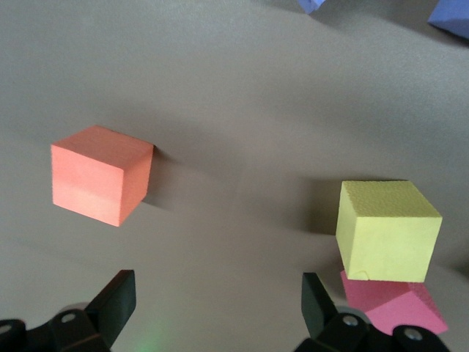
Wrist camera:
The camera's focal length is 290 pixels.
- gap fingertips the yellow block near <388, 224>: 13.6 centimeters
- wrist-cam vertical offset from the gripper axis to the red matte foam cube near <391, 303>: down by 5.3 centimeters
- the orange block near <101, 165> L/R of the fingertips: left
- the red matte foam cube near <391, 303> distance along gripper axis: 7.6 centimeters
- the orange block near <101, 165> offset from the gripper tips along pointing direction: 6.5 centimeters
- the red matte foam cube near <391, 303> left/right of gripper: right
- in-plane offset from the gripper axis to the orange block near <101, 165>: left by 9.7 centimeters, up by 6.8 centimeters
